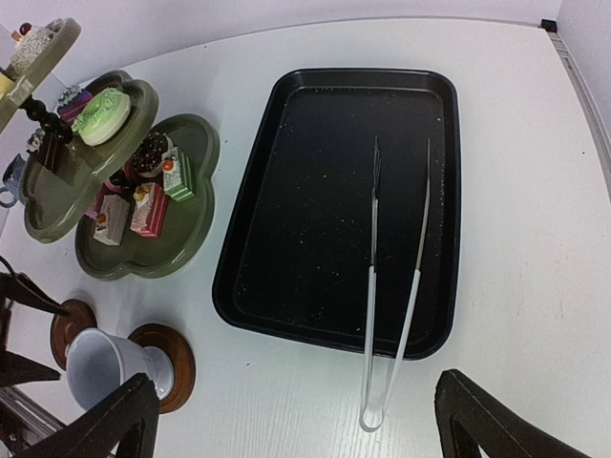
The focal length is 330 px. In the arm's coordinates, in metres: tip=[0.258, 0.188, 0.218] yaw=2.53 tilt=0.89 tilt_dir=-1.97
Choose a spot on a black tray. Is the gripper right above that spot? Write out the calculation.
Black tray: pixel (291, 279)
Where the gripper would land: (357, 370)
Offset right in the image ≈ -0.064 m
Offset up in the image ≈ 0.098 m
Image right, in the arm's axes = (cos(yaw), sin(yaw)) = (cos(2.53), sin(2.53)) = (-0.819, 0.574)
Image up, in the arm's axes = (-sin(yaw), cos(yaw)) = (-0.574, -0.819)
Move = offset right · image right + offset up · image up = -0.064 · (-0.819, 0.574) + 0.098 · (-0.574, -0.819) = (-0.004, -0.117) m
New position = tip + move = (0.258, 0.188) + (-0.004, -0.117) = (0.254, 0.071) m
Distance to move = √((-0.004)² + (-0.117)²) = 0.117 m
Lined up (within 0.02 m)? 0.117 ≥ 0.02, so no
